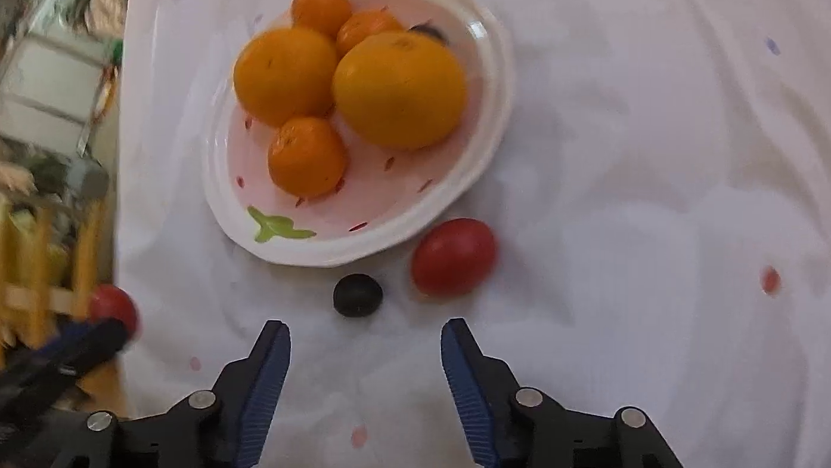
[INFO] width of the dark grape in scene: 2.4 cm
[INFO] the pink-and-white plate camera range: 15.9 cm
